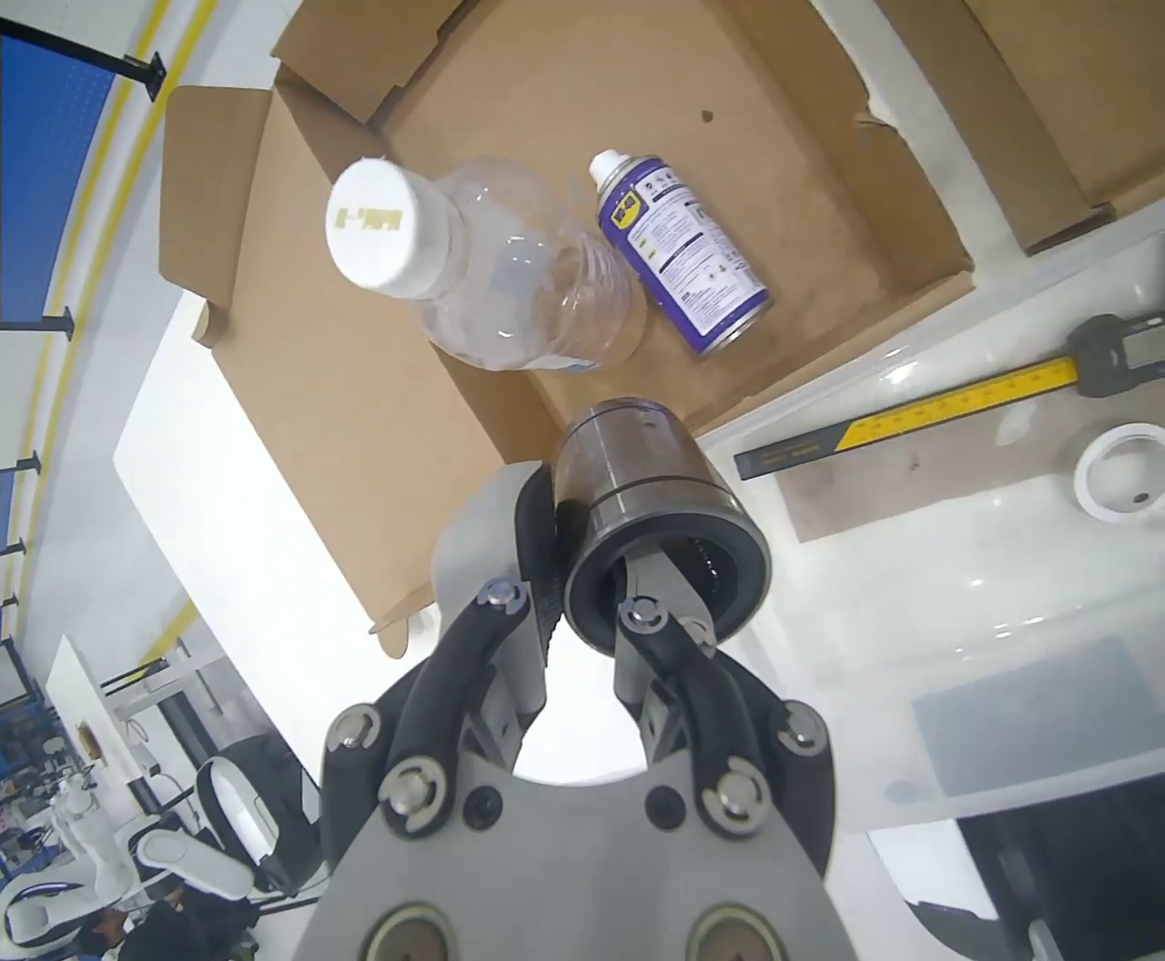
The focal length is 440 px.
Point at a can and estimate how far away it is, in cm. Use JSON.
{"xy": [683, 258], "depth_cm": 20.0}
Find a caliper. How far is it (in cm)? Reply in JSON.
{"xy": [957, 402], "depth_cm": 20.4}
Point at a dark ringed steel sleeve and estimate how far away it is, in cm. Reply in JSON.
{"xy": [635, 472], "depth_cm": 11.9}
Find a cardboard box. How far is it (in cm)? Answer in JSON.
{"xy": [511, 111], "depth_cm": 25.1}
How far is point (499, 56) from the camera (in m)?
0.245
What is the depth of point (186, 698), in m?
2.492
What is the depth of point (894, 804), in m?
0.277
